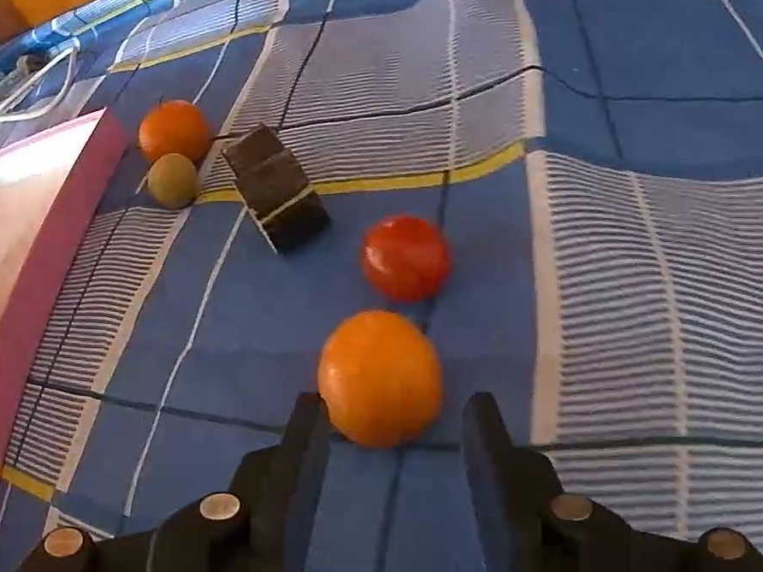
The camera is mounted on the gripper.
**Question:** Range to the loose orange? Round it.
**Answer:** 5 in

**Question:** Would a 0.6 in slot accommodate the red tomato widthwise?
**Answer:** No

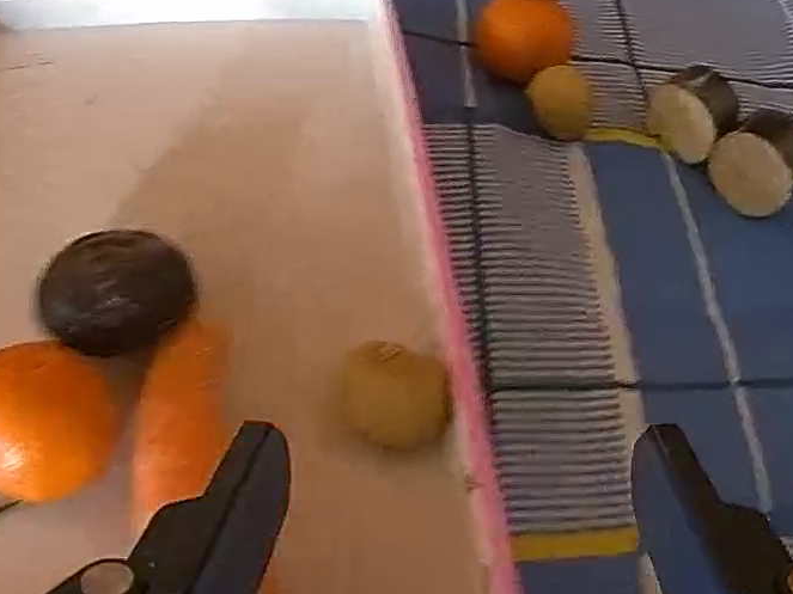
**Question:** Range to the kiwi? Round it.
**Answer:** 7 in

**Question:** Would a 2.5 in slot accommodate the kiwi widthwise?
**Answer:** Yes

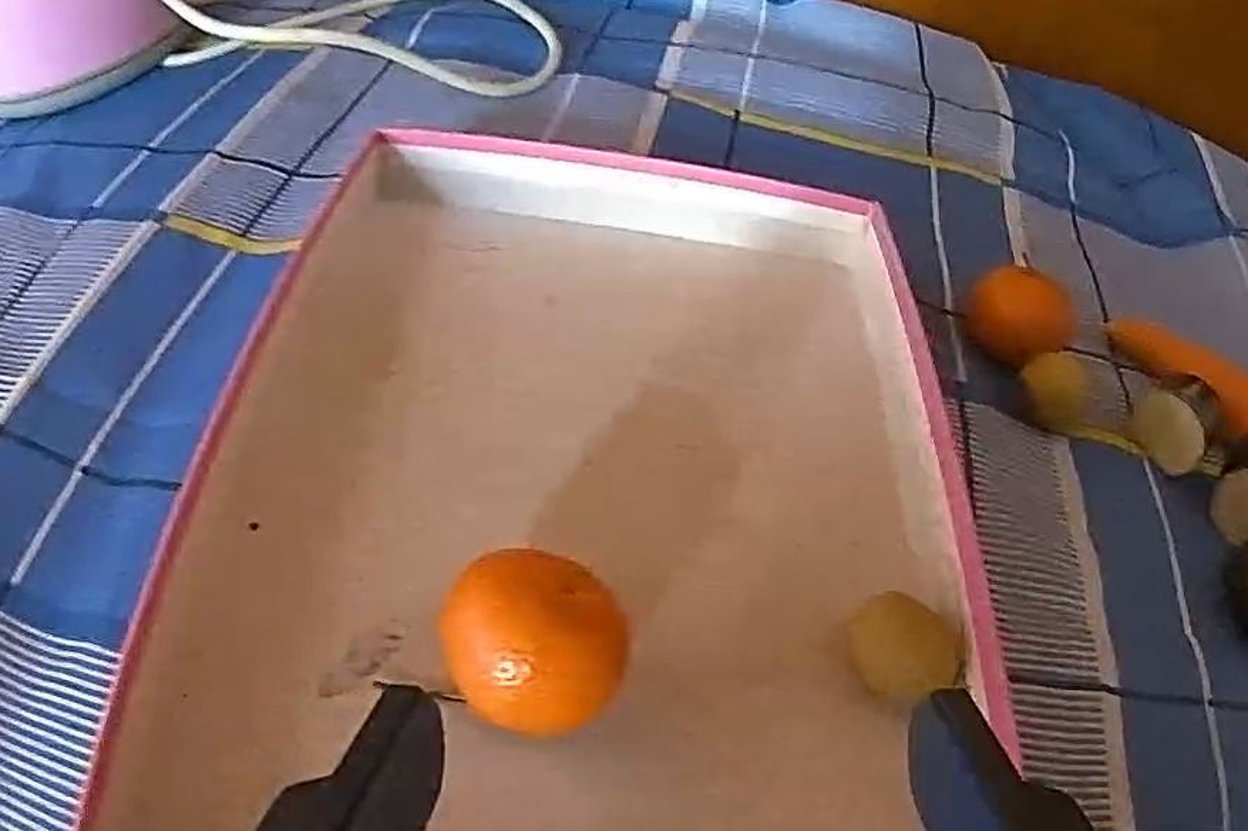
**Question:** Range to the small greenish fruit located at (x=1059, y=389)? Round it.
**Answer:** 11 in

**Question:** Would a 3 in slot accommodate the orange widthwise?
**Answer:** Yes

